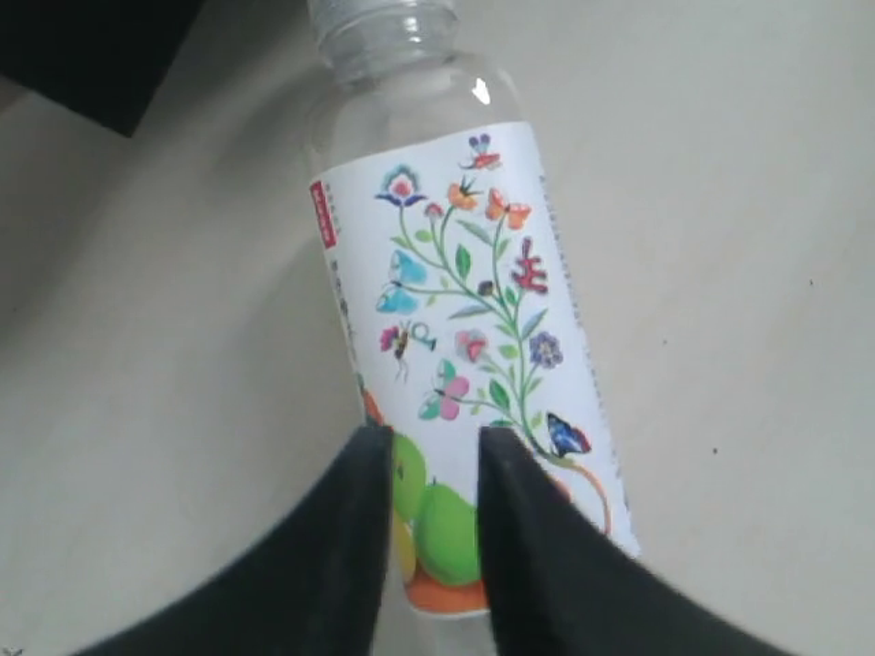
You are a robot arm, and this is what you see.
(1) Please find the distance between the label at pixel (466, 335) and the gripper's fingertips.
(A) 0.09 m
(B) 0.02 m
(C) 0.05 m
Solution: (C) 0.05 m
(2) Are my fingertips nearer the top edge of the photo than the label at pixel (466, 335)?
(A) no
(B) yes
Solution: (A) no
